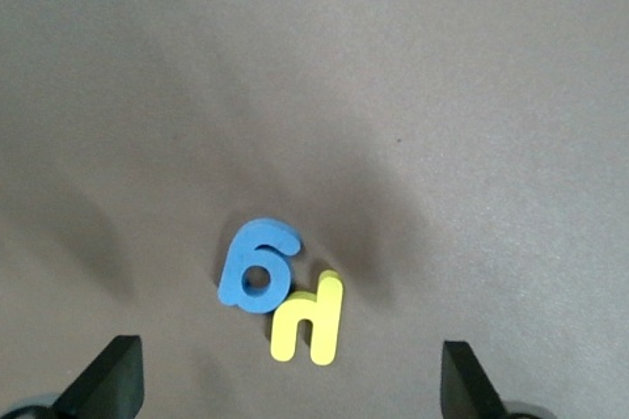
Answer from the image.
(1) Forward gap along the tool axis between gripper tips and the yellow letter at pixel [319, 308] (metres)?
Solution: 0.010 metres from the fingertips.
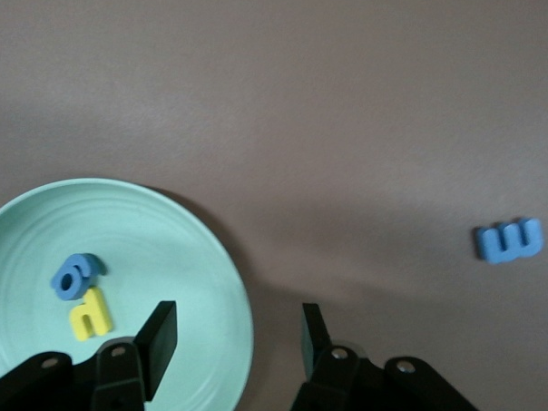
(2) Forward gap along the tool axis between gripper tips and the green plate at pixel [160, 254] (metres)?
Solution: 0.079 metres from the fingertips.
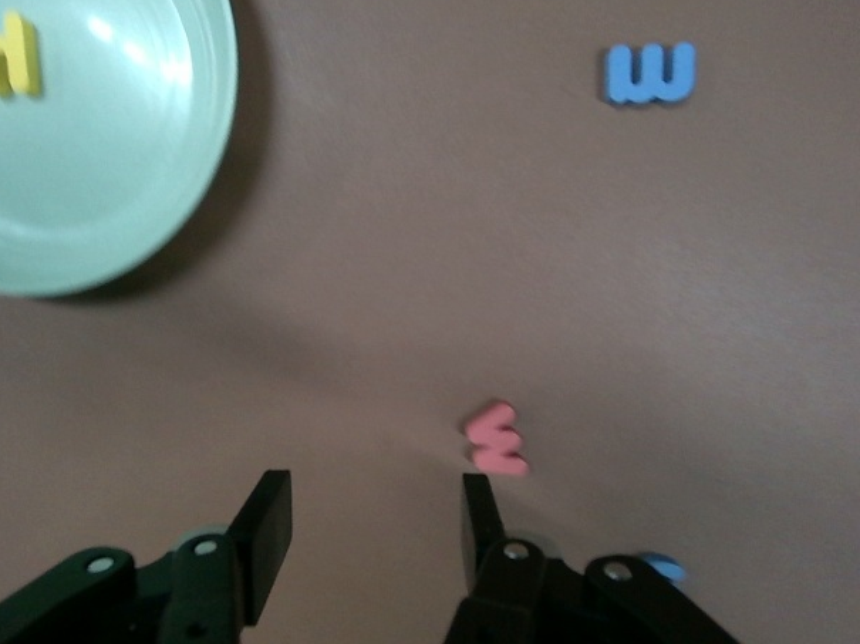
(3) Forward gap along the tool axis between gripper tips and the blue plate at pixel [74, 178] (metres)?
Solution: 0.102 metres from the fingertips.
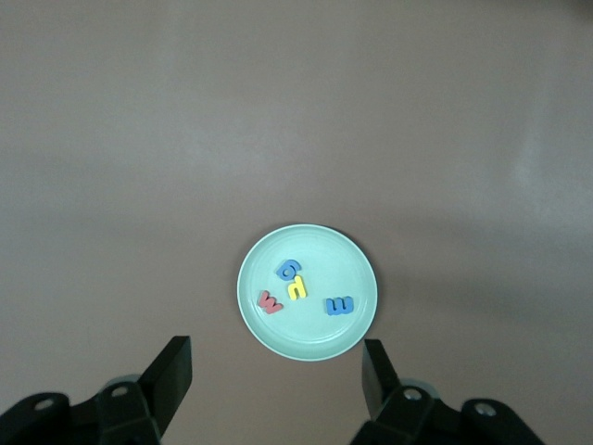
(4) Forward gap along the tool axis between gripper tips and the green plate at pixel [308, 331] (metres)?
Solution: 0.361 metres from the fingertips.
